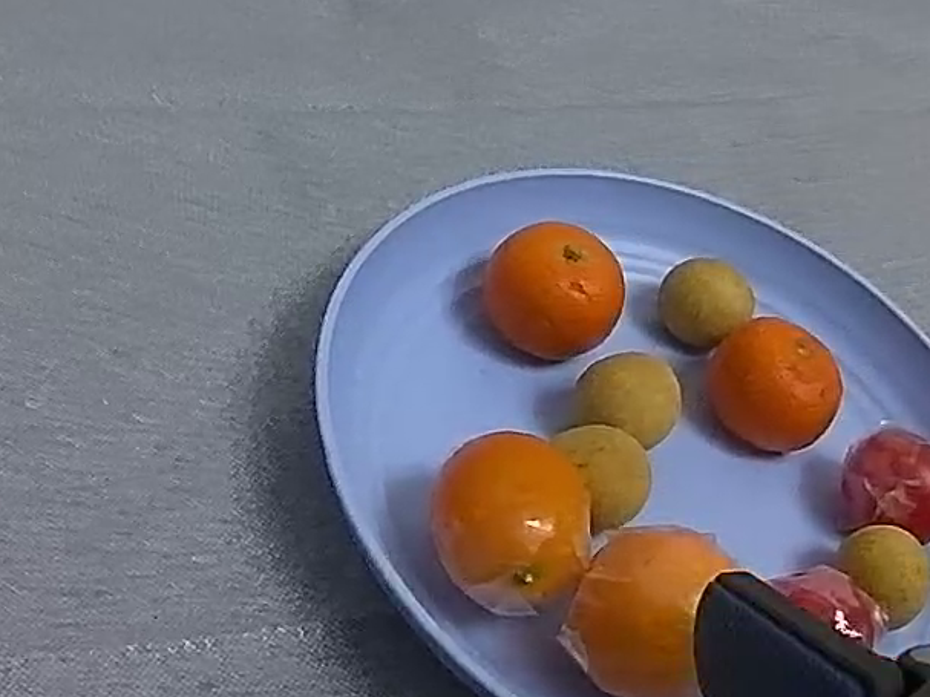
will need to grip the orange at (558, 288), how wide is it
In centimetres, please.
~3.7 cm
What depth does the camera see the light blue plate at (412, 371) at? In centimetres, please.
~29.3 cm
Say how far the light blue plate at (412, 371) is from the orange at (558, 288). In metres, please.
~0.043 m
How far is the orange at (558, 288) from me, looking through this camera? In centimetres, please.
~29.3 cm
